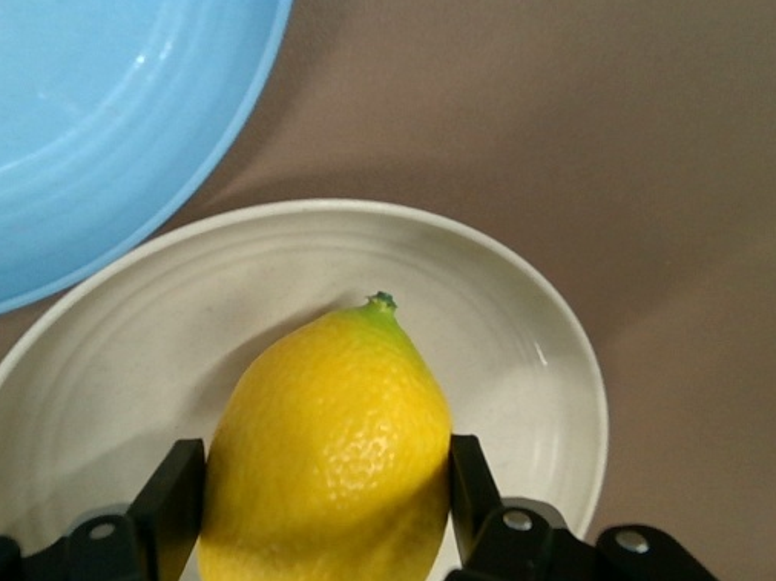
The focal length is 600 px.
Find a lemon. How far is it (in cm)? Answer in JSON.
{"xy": [325, 514], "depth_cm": 12.7}
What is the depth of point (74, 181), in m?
0.14
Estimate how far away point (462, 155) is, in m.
0.18
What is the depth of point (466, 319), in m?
0.18
